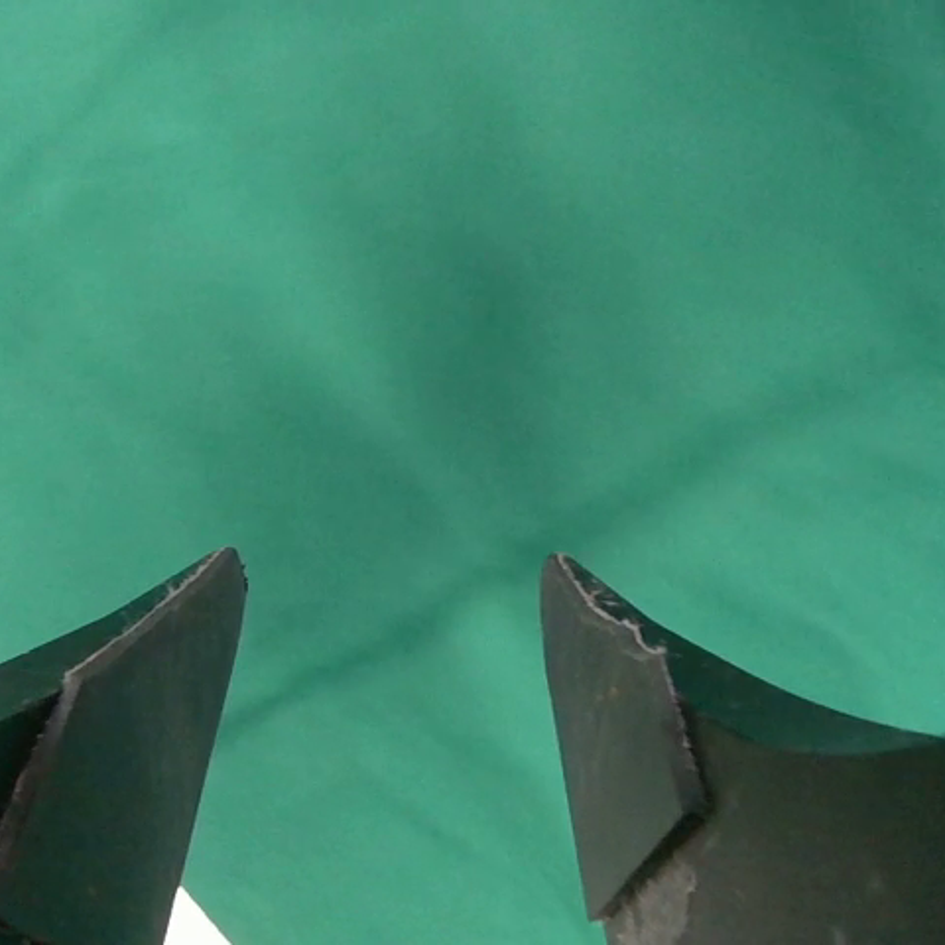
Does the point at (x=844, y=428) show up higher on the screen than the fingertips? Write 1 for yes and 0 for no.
1
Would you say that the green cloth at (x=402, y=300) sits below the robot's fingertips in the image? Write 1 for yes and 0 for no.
0
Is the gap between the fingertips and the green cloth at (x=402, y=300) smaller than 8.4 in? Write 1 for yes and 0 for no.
1
